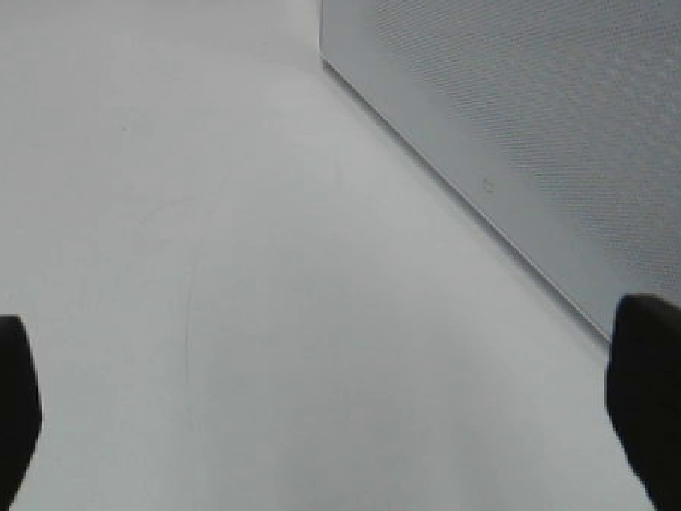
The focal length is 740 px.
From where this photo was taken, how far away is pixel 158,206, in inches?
Looks like 17.9 inches.

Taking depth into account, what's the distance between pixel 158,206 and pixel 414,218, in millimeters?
I'd say 158 millimeters.

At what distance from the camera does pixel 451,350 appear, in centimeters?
I'd estimate 40.7 centimeters.

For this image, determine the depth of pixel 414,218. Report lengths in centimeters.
The depth is 46.0 centimeters.

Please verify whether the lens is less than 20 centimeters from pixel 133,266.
Nope

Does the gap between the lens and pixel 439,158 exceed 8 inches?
Yep

